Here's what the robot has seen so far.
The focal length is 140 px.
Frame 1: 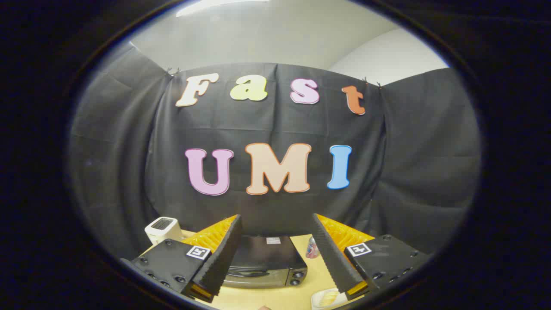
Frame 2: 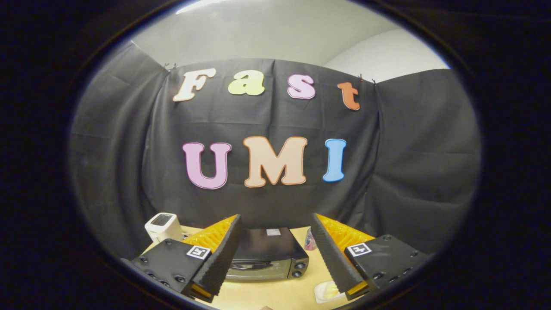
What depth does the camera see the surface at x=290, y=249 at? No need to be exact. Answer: About 14 inches
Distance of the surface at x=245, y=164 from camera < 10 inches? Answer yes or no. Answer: No
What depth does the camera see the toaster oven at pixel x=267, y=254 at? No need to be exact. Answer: About 13 inches
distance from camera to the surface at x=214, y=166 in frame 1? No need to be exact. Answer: About 28 inches
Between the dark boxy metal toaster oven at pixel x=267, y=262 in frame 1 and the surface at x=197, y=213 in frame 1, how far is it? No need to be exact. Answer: About 24 inches
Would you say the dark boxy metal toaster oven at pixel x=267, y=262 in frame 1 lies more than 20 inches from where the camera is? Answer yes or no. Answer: No
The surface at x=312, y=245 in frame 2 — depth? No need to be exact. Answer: About 22 inches
